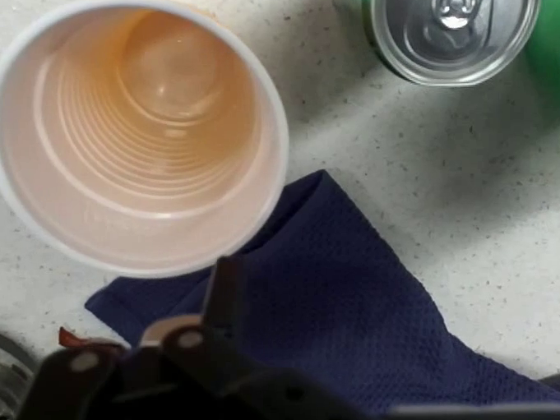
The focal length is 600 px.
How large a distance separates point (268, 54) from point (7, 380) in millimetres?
226

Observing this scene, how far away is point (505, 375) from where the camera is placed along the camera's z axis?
35.7cm

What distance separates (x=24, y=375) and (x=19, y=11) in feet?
0.65

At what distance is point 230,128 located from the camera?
27.1 cm

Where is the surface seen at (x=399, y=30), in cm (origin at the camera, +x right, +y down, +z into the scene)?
(3.8, -5.7, 19.0)

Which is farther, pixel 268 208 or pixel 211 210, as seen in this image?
pixel 211 210

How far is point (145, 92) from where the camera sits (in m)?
0.29

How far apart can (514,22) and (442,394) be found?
0.24 metres

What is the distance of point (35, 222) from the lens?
19.6 centimetres

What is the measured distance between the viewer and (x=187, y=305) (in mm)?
336

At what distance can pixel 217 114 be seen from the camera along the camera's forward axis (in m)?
0.29

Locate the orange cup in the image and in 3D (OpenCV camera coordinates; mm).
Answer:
(137,142), at (-65, -31, 278)

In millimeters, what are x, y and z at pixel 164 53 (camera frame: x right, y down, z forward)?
(-54, -74, 286)

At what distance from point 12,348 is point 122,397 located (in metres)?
0.28

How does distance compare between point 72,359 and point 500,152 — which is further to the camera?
point 500,152

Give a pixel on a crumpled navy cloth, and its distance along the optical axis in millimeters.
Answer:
(355, 306), 343 millimeters

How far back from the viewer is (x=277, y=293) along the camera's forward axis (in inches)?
13.03

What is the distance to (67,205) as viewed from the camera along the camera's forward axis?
0.21m

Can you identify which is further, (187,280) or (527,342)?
(527,342)
